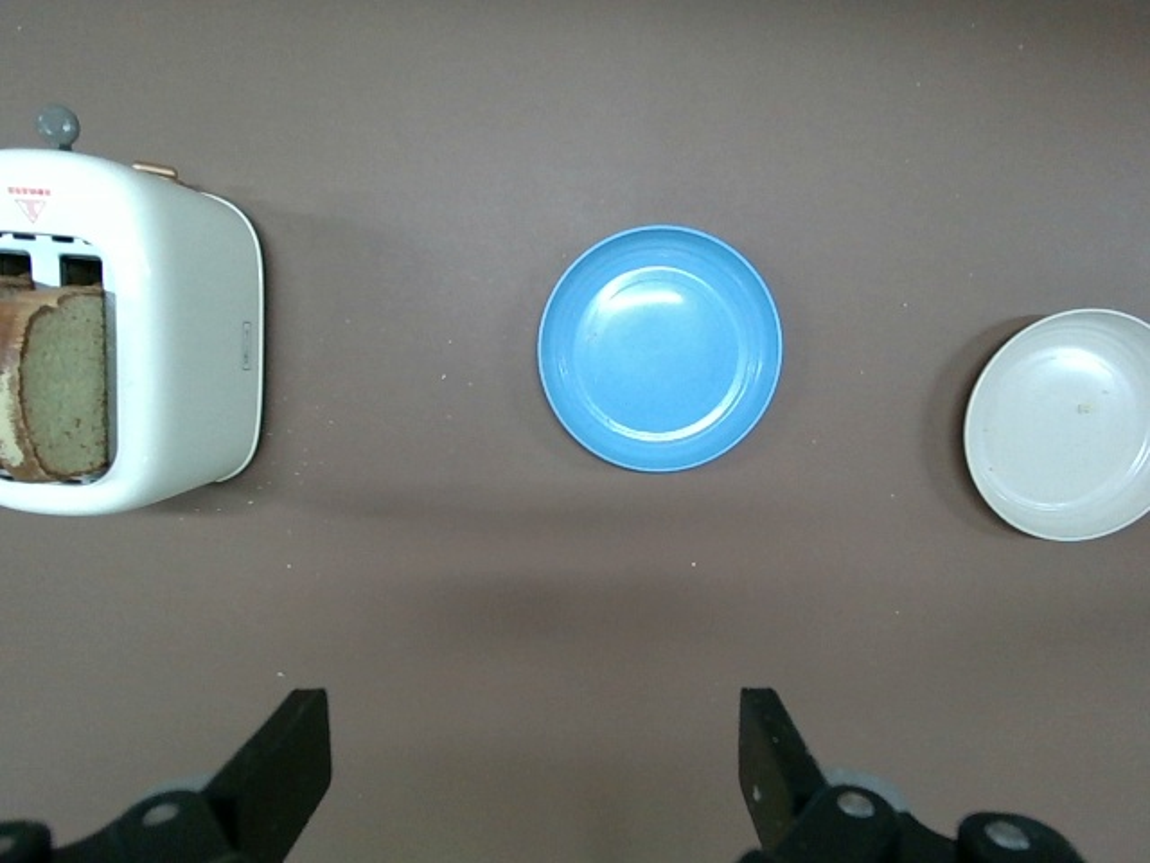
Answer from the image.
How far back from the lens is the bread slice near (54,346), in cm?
approximately 37.6 cm
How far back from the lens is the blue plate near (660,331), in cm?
approximately 58.0 cm
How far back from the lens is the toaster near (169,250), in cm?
approximately 43.4 cm
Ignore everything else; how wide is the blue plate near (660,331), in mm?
approximately 199 mm
